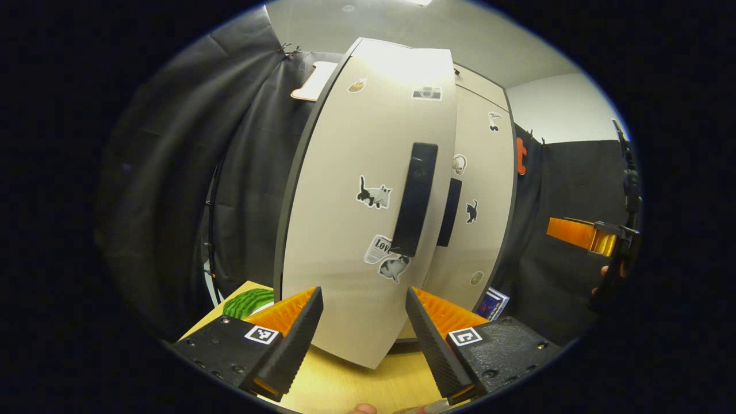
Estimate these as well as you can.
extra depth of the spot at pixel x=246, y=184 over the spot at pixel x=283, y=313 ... 50.2 centimetres
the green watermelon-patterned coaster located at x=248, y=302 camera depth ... 38.6 centimetres
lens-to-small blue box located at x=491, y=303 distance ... 36.0 centimetres
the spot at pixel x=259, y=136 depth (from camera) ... 58.3 centimetres
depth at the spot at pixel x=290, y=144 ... 62.4 centimetres
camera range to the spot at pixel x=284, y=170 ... 63.3 centimetres
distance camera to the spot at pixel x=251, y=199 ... 61.0 centimetres
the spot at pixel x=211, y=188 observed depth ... 50.1 centimetres
